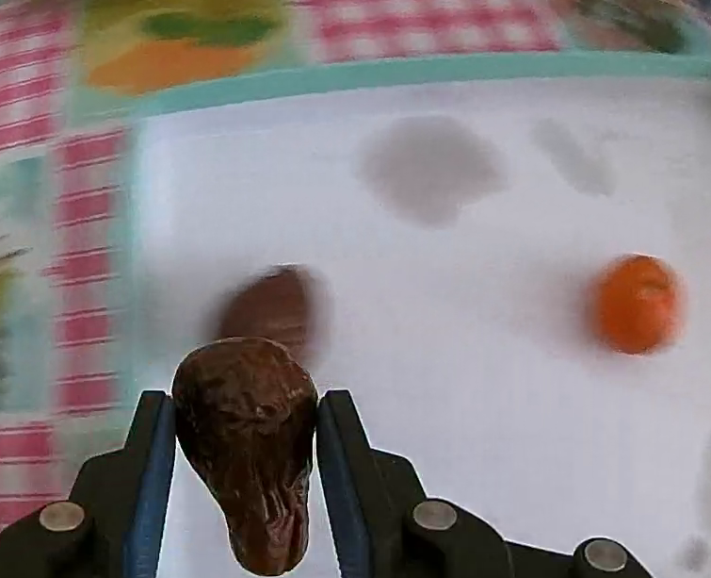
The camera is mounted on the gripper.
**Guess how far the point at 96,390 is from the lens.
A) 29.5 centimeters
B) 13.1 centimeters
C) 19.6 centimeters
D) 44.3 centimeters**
C

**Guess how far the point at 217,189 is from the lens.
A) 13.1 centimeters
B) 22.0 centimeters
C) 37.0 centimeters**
B

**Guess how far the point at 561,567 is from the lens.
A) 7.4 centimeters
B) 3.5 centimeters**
A

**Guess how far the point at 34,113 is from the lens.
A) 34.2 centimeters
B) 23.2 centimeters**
B

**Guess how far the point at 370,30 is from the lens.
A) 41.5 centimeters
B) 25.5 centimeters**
B

